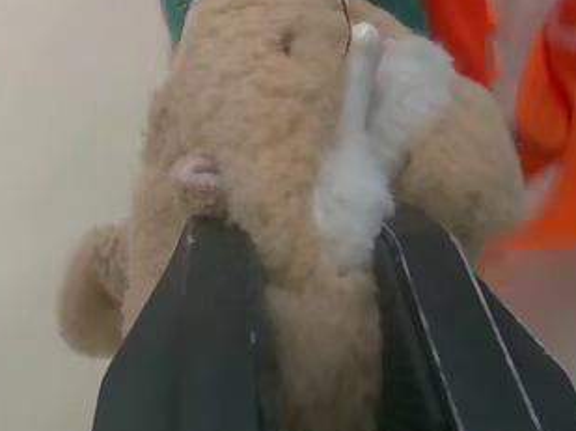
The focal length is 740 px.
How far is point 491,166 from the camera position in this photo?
101 mm

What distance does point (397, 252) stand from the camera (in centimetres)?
7.7

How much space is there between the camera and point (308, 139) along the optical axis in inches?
3.48

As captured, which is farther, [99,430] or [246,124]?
[246,124]

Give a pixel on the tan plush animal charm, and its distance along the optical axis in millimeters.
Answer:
(299, 150), 87 millimeters

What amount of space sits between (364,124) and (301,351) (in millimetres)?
34

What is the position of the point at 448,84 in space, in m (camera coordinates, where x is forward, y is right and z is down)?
(0.105, 0.022, -0.018)

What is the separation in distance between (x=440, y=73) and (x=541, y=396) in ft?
0.173

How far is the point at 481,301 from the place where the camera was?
72 millimetres

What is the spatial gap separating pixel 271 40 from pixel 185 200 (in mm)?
25

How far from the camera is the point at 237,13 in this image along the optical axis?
101 mm

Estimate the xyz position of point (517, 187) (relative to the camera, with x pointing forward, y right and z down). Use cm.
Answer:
(10.5, 3.1, -0.4)

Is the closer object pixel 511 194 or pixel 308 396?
pixel 308 396

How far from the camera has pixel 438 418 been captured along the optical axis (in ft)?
0.204

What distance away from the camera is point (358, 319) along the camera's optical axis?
0.075 meters

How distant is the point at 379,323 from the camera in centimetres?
7.6
